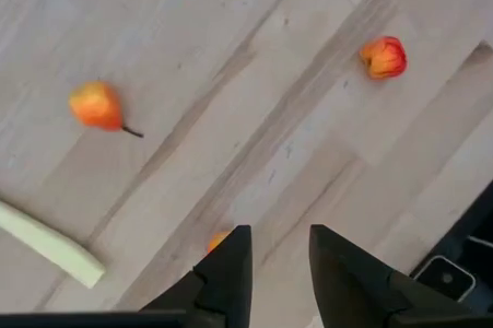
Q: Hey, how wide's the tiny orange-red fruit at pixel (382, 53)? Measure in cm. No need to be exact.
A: 3 centimetres, roughly.
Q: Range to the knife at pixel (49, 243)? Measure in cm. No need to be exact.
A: It's 25 centimetres away.
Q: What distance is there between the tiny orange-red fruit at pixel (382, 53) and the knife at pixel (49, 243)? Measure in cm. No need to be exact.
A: That's roughly 27 centimetres.
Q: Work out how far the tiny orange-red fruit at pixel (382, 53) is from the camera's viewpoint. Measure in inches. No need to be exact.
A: The camera is 10 inches from the tiny orange-red fruit at pixel (382, 53).
